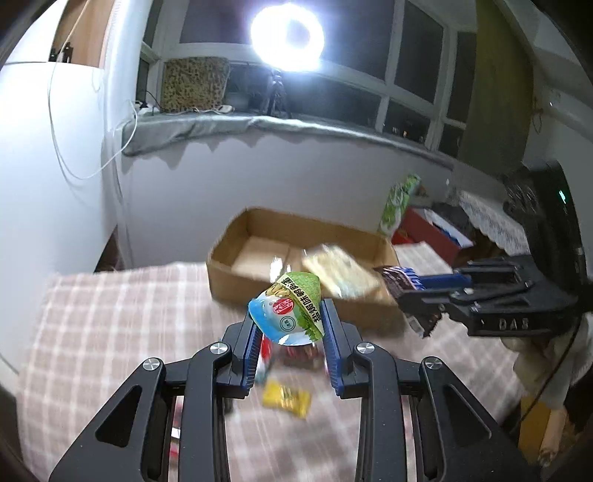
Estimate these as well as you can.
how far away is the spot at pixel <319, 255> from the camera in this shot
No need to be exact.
It's about 13 inches away.
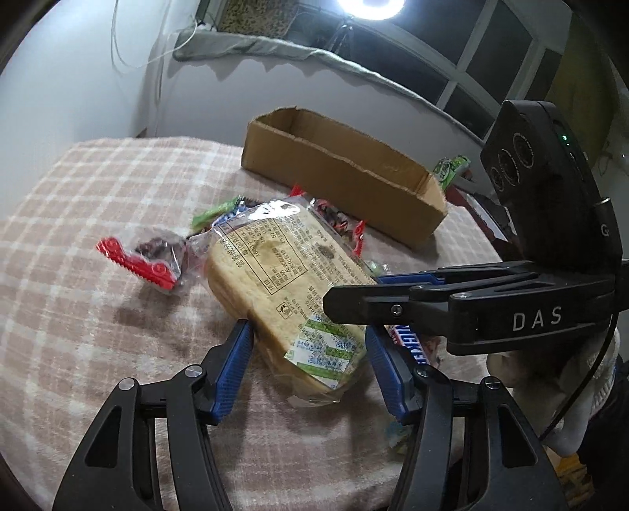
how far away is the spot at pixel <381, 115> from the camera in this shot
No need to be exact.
It's about 27 inches away.
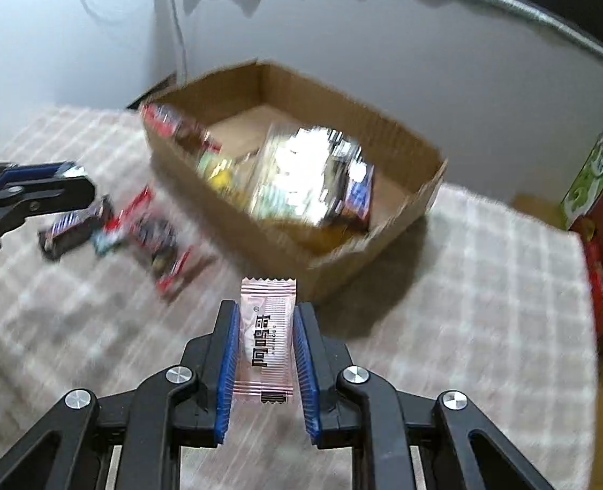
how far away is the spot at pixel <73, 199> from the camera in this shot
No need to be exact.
It's about 6 inches away.
